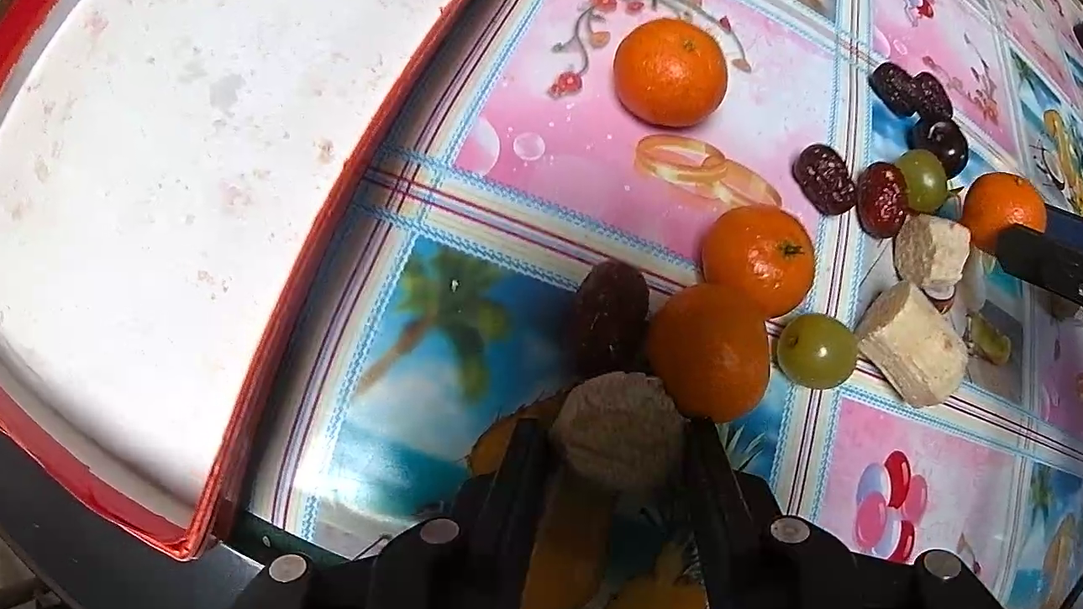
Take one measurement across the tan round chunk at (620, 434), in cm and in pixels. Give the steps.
Physical size ~ 2.8 cm
Edge pixels: (595, 484), (649, 377)
Apparent size = sqrt((649 - 595)**2 + (484 - 377)**2) = 120 px
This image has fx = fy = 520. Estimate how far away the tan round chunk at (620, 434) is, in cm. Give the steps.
Depth = focal length * physical size / apparent size = 520 * 2.8 / 120 = 12.1 cm
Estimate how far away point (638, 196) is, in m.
0.160
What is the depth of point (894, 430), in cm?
16.7
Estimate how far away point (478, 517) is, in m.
0.083
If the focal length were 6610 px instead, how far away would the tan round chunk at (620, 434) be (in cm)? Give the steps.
Depth = focal length * physical size / apparent size = 6610 * 2.8 / 120 = 154.2 cm
